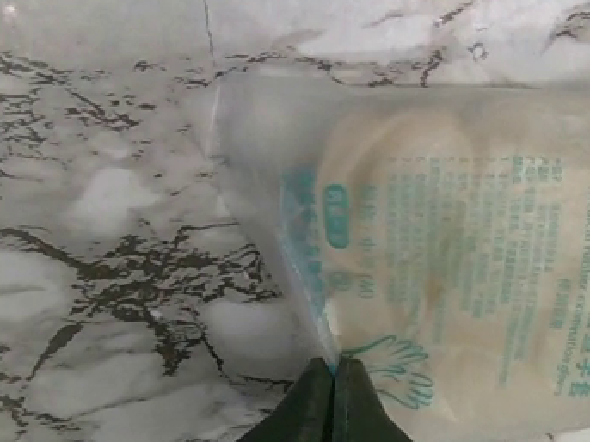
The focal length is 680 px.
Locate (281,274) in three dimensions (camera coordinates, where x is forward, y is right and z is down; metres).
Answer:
(0.143, -0.003, 0.011)

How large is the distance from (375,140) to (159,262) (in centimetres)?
5.0

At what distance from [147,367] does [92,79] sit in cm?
5.9

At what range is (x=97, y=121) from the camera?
129 millimetres

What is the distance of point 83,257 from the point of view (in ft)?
0.44

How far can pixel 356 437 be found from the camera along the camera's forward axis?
94mm

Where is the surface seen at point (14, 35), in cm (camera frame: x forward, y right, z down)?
(12.3, -4.7, -3.1)

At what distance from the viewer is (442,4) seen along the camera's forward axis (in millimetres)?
137

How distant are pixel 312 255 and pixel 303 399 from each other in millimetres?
32

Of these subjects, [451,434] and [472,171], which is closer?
[472,171]

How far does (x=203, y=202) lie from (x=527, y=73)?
0.07m

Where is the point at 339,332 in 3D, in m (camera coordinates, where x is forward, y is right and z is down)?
(0.139, 0.009, 0.023)

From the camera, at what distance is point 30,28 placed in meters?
0.12

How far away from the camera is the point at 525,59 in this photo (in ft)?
0.47

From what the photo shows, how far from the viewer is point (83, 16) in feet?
0.41

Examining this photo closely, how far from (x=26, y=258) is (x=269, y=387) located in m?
0.06

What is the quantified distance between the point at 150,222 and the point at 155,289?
14 millimetres

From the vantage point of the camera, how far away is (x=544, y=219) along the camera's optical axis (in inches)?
5.01

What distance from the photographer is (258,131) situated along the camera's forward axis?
0.443ft
